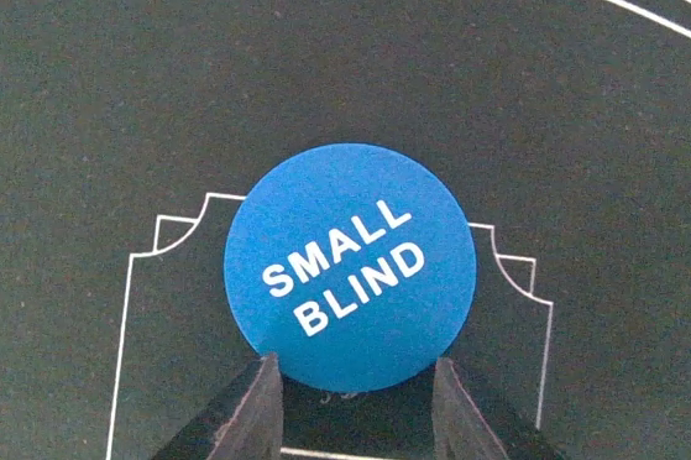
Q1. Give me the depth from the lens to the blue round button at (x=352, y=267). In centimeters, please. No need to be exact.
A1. 9 centimeters

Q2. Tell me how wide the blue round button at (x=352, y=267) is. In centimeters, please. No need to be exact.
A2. 5 centimeters

